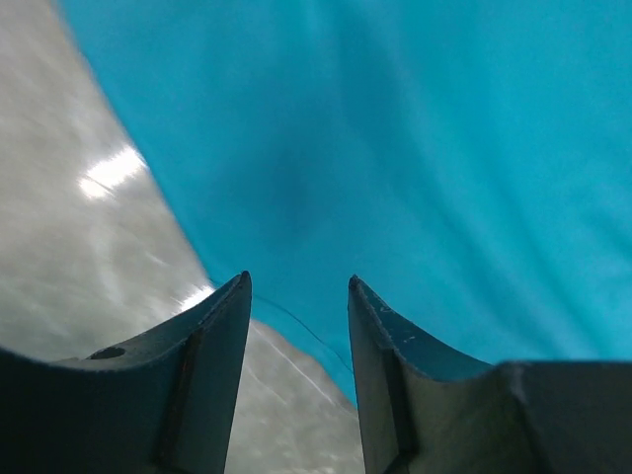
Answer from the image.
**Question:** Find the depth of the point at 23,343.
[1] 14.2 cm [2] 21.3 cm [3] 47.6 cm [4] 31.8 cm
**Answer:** 2

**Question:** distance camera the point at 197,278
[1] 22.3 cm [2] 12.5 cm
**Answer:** 1

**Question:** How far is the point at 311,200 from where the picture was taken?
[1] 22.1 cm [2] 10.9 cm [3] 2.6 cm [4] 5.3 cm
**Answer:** 1

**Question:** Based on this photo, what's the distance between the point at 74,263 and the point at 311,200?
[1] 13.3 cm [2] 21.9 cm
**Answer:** 1

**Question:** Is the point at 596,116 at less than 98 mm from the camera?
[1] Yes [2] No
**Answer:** 2

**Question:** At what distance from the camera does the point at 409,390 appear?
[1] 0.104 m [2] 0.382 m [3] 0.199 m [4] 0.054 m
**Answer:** 4

